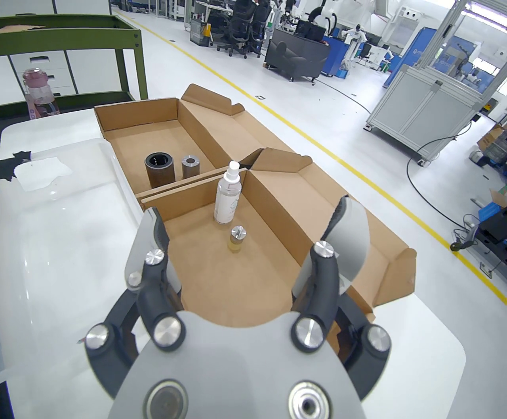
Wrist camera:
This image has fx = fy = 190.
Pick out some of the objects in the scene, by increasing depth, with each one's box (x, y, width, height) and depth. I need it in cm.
- small metal cylinder: [145, 380, 43, 39], 4.4 cm
- small metal cylinder: [288, 382, 43, 37], 4.4 cm
- white spray bottle: [214, 161, 28, 63], 30.5 cm
- small metal cylinder: [228, 226, 18, 27], 31.8 cm
- small metal cylinder: [145, 152, 30, 36], 35.0 cm
- open cardboard box: [141, 148, 275, 179], 36.0 cm
- small metal cylinder: [181, 155, 19, 24], 39.9 cm
- open cardboard box: [95, 85, 194, 115], 48.0 cm
- gray metal cabinet: [0, 0, 121, 104], 140.1 cm
- black office chair: [248, 0, 24, 58], 322.7 cm
- black office chair: [217, 0, 39, 58], 352.9 cm
- black office chair: [358, 43, 14, 22], 577.4 cm

